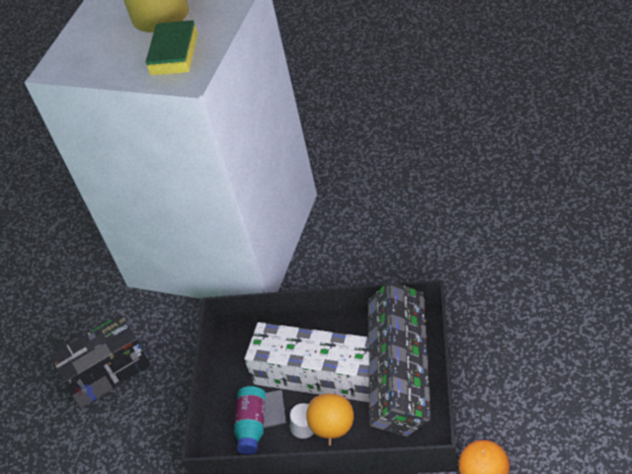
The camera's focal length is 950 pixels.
What distance separates the sponge at (172, 47) from the camera? Use meters. Roughly is fine. Use a full sentence.
The depth of the sponge at (172, 47) is 1.3 m.
How far into the scene is the box at (309, 360), counting from the camera? Use meters. Roughly is fine. Use a full sentence.
The distance between the lens and the box at (309, 360) is 1.5 m.
What's the distance to the bottle at (249, 419) from the camera position? Use meters. Roughly is fine. Use a full sentence.
The bottle at (249, 419) appears at a camera distance of 1.5 m.
What is the true 3D distance from the cylinder at (299, 422) to the sponge at (172, 47)? Use meters. Roughly is fine. Use a full sentence.
The distance from the cylinder at (299, 422) to the sponge at (172, 47) is 0.6 m.
The cylinder at (299, 422) or the point at (91, 226), which one's closer? Use a full sentence.
The point at (91, 226) and the cylinder at (299, 422) differ in depth, and the closer of them is the cylinder at (299, 422).
From the box at (309, 360), how far is the point at (439, 412)? Use meters. Roughly is fine. Use a full sentence.
The 3D distance between the box at (309, 360) and the point at (439, 412) comes to 0.2 m.
How far does the point at (419, 390) lie from the point of view of this shot? Use meters. Roughly is fine. Use a full sentence.
The z-distance from the camera to the point at (419, 390) is 1.4 m.
